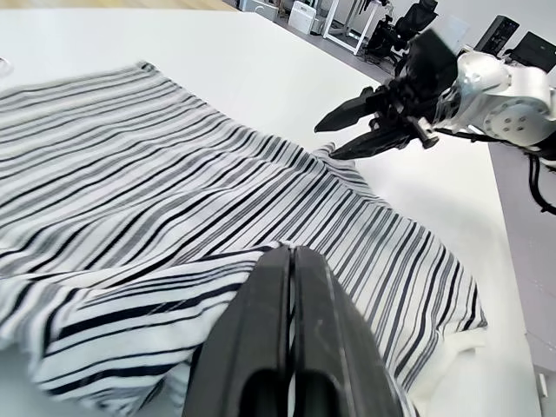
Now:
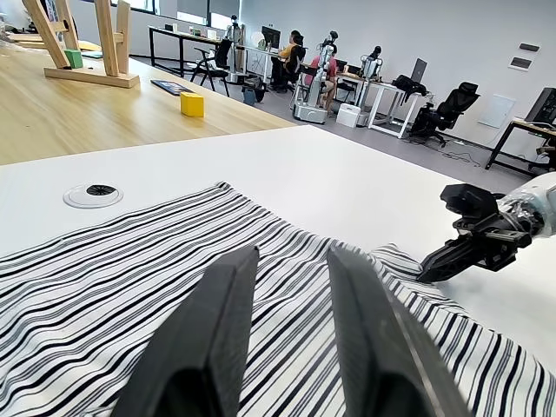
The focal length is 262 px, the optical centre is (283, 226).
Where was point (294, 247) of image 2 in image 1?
[234, 142]
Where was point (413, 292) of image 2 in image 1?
[349, 189]
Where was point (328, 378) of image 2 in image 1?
hidden
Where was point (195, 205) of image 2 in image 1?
[111, 86]
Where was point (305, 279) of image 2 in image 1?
[246, 173]
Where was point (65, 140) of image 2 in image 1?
out of view
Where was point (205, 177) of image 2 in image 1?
[120, 56]
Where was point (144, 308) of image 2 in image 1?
[57, 190]
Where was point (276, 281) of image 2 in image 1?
[214, 173]
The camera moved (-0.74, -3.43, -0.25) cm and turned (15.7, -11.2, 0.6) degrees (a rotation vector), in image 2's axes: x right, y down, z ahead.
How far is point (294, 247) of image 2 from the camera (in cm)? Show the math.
In image 1: (234, 142)
Lens distortion: small
Without the rotation = (234, 142) rotated by (-15.7, 11.2, -0.6) degrees = (287, 218)
Shift in y = 218 − 247 = -29 px
Pixels from centre = 218 − 226 = -8 px
Depth = (focal length × move down − pixels from centre × move ahead) / shift = (262 × (-3.43) − (-8) × (-0.25)) / (-29) = (-898.66 − 2) / (-29) = -900.66 / (-29) = 31.1 cm
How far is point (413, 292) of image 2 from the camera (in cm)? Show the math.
In image 1: (349, 189)
Lens distortion: small
Without the rotation = (349, 189) rotated by (-15.7, 11.2, -0.6) degrees = (407, 260)
Shift in y = 260 − 292 = -32 px
Pixels from centre = 260 − 226 = 34 px
Depth = (focal length × move down − pixels from centre × move ahead) / shift = (262 × (-3.43) − 34 × (-0.25)) / (-32) = (-898.66 − (-8.5)) / (-32) = -890.16 / (-32) = 27.8 cm
